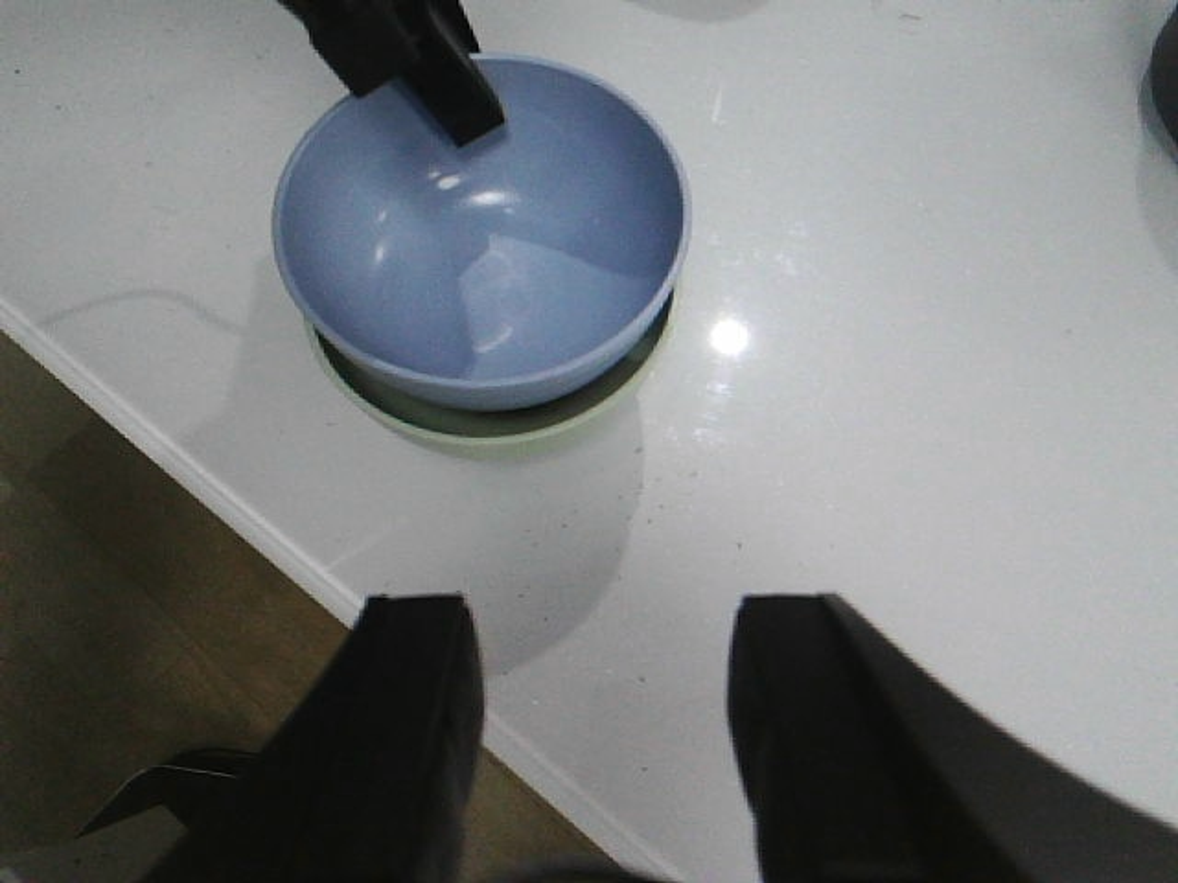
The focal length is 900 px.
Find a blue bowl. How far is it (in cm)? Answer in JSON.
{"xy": [488, 241], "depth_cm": 37.1}
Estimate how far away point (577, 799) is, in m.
0.303
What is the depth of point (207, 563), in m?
1.136
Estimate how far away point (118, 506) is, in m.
1.172
